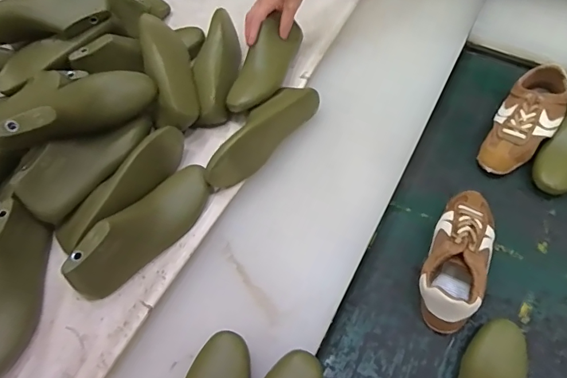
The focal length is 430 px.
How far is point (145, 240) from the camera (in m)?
0.60
